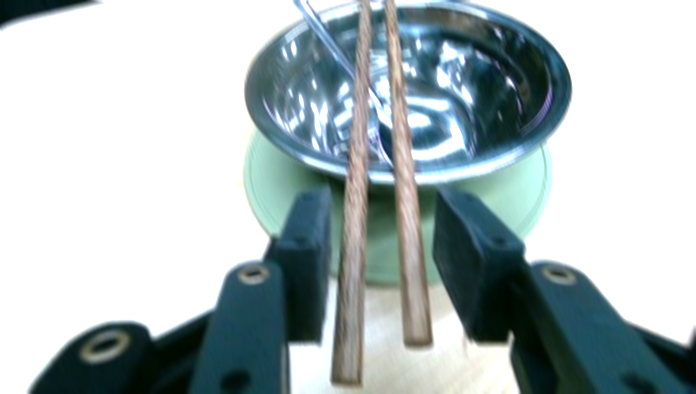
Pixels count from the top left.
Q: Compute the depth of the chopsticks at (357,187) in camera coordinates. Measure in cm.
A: about 9.0 cm
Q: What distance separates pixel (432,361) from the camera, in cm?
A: about 12.8 cm
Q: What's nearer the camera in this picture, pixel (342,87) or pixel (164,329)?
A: pixel (164,329)
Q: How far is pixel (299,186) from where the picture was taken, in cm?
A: about 17.7 cm
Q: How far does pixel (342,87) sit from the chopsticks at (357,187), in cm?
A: about 11.6 cm
